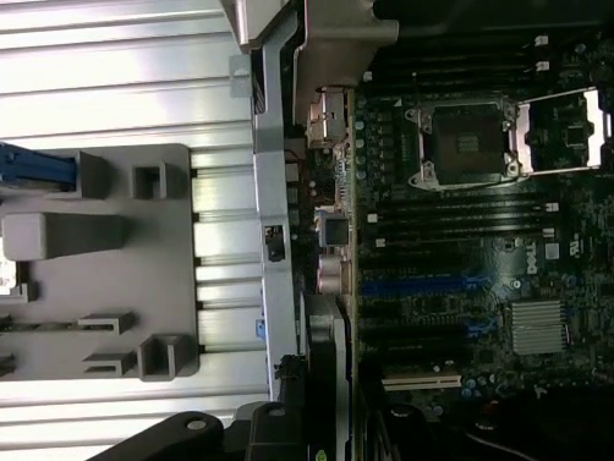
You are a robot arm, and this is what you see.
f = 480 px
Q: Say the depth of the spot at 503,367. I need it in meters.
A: 0.411 m.
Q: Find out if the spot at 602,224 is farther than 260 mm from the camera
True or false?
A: True.
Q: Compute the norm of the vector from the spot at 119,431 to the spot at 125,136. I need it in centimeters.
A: 26.9 cm.
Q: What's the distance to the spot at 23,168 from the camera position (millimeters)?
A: 320 mm.
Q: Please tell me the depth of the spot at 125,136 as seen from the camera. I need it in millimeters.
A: 430 mm.
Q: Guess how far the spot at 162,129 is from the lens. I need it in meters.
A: 0.429 m.
